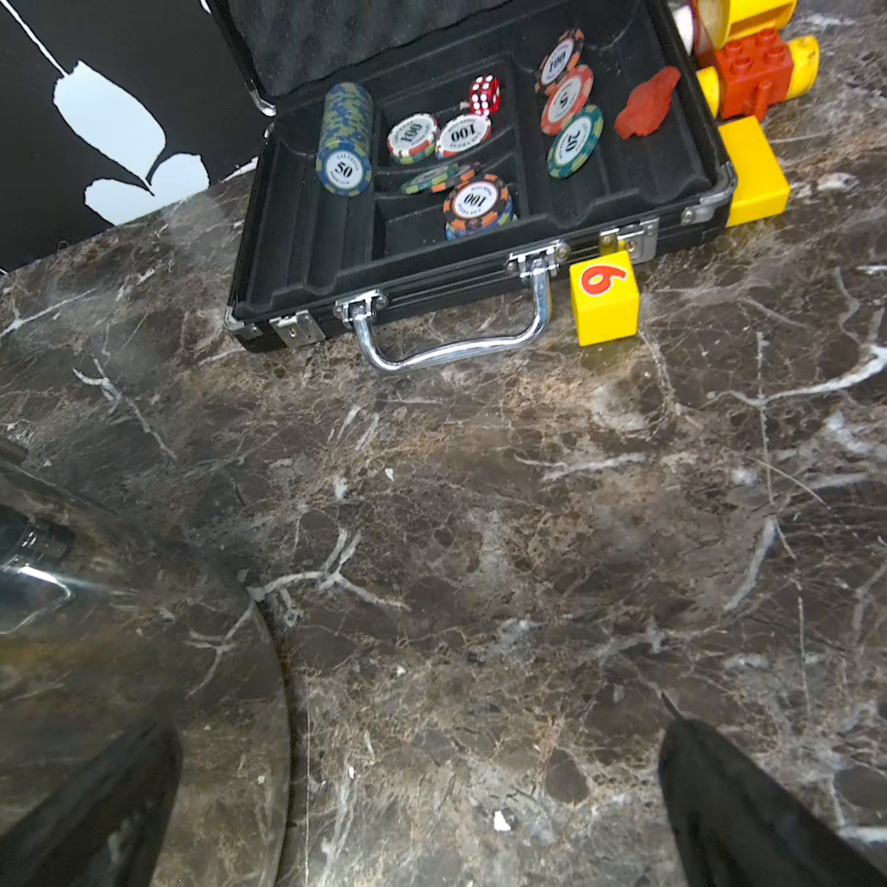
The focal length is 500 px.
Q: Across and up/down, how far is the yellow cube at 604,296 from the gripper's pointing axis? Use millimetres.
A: right by 87mm / up by 47mm
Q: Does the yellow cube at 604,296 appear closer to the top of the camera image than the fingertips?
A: yes
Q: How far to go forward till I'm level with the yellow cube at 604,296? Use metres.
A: 0.175m
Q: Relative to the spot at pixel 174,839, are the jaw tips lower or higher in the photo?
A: higher
